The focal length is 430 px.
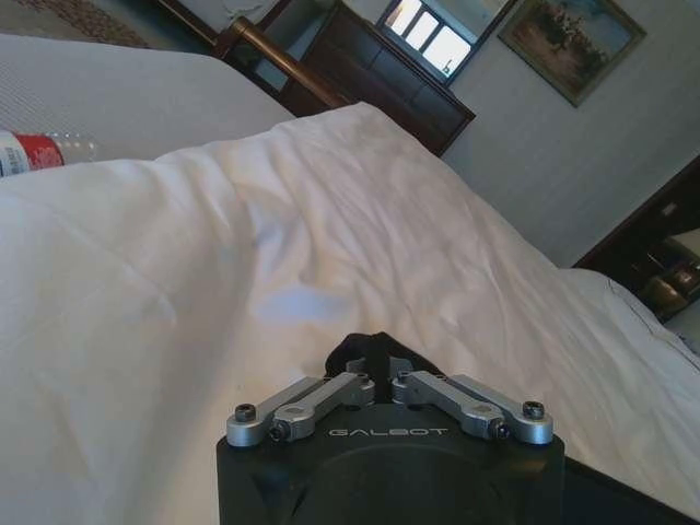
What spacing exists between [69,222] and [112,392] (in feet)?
0.276

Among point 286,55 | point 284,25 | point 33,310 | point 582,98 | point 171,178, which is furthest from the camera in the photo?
point 582,98

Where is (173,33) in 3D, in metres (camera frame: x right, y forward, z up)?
(-1.221, 2.920, 1.607)

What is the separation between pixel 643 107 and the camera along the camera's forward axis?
3164 mm

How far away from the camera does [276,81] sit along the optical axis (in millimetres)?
3324

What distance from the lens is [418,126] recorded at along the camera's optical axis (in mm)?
2960

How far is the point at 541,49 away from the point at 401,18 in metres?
1.030

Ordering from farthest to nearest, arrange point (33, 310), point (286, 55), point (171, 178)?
point (286, 55) > point (171, 178) > point (33, 310)

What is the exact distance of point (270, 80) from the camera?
130.72 inches

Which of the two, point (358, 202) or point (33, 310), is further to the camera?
point (358, 202)

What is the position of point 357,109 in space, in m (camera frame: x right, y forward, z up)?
(0.014, 1.286, 0.474)

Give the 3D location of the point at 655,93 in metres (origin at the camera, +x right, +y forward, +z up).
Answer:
(2.206, 3.122, 1.278)

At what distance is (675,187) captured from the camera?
3.232 meters

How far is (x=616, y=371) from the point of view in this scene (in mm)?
818

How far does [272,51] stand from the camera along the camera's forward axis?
149.5cm

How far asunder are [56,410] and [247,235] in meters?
0.186

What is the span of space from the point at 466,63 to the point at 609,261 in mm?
1933

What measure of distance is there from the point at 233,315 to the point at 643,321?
1412 mm

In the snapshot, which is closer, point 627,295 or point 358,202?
point 358,202

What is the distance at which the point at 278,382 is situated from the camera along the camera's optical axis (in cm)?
25.1

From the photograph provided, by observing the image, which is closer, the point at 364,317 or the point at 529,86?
the point at 364,317

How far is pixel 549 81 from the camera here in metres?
3.158

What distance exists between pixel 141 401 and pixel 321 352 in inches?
5.36
